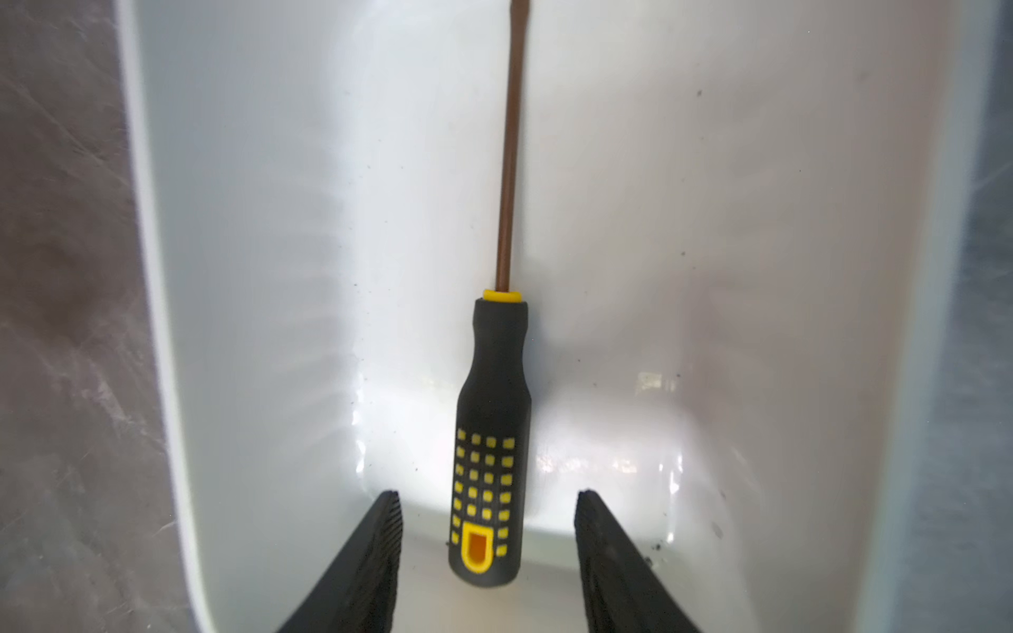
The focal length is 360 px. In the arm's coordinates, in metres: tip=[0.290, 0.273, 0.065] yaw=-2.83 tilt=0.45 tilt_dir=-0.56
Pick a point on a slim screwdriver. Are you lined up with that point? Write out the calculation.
Slim screwdriver: pixel (496, 384)
Spot straight below the gripper: (515, 460)
Error right in the image ≈ -0.007 m
Error up in the image ≈ 0.023 m
Image right, in the arm's axes = (cos(yaw), sin(yaw)) = (cos(-2.83), sin(-2.83)) = (-0.952, -0.307)
Image up, in the arm's axes = (-sin(yaw), cos(yaw)) = (0.307, -0.952)
Move = error right × image right + error up × image up = -0.007 × (-0.952, -0.307) + 0.023 × (0.307, -0.952) = (0.014, -0.020) m
New position = tip + move = (0.290, 0.273) + (0.014, -0.020) = (0.304, 0.253) m
Distance to move = √(0.014² + (-0.020)²) = 0.024 m
Lined up (within 0.02 m)? 0.024 ≥ 0.02, so no
